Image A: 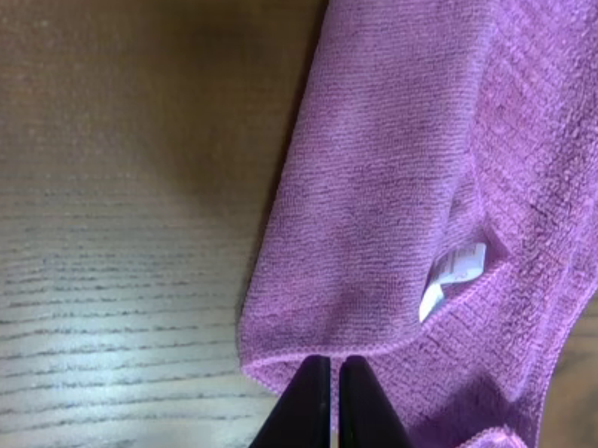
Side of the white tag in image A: right.
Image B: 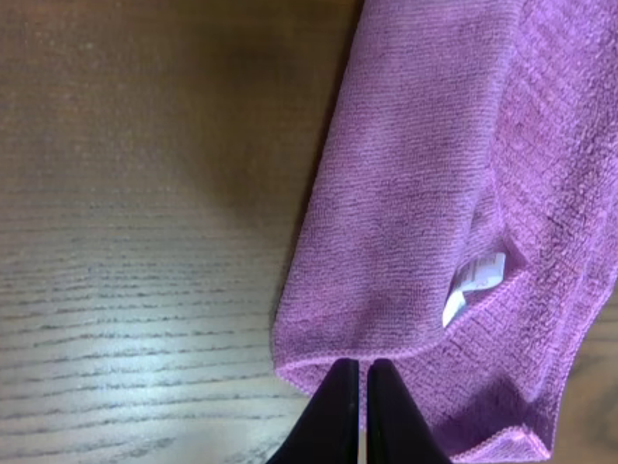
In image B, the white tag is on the right.
